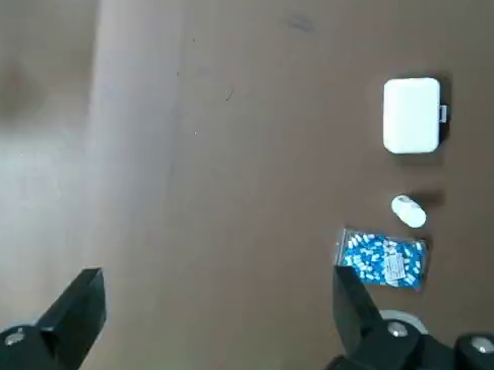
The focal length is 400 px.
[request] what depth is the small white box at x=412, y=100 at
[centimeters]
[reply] 56.1 centimeters
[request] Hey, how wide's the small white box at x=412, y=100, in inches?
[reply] 3.0 inches
